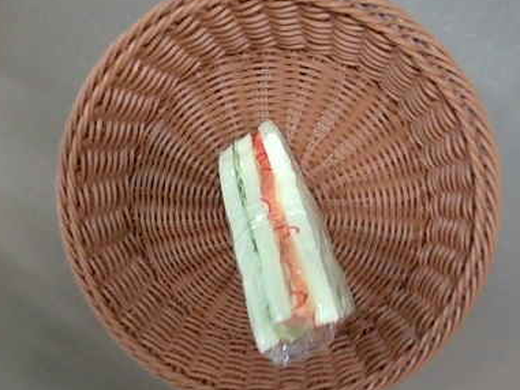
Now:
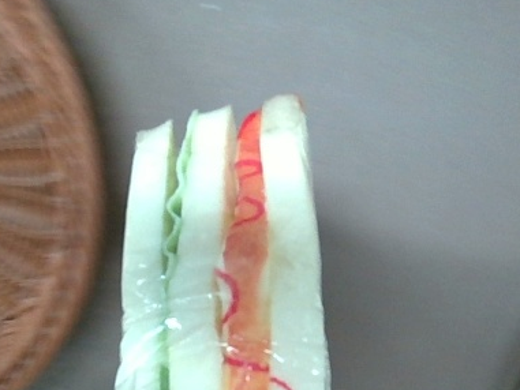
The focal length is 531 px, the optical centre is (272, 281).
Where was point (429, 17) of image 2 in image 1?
out of view
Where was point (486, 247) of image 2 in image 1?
out of view
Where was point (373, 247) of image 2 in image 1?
out of view
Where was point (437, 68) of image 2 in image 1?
out of view
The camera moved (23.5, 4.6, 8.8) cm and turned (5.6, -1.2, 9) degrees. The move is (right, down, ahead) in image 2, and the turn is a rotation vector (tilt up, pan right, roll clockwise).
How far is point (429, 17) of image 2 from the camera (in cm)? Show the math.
In image 1: out of view, so can't triangulate
Estimated depth ≈ 27.0 cm
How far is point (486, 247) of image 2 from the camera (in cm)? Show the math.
In image 1: out of view, so can't triangulate
Estimated depth ≈ 29.5 cm
